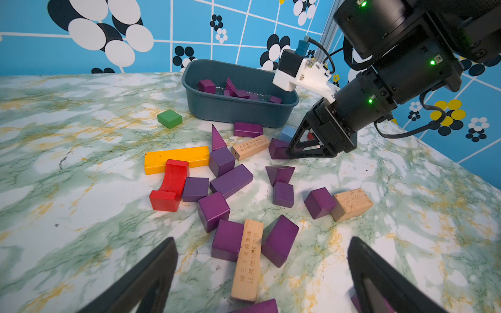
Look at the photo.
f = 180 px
From the wrist camera's view, if the gripper slides left, is it moving away from or toward the yellow bar at [177, 155]?
Toward
Rejecting the object shown higher in the frame, which of the tan blocks at [246, 260] or the purple bricks at [231, 180] would be chosen?
The tan blocks
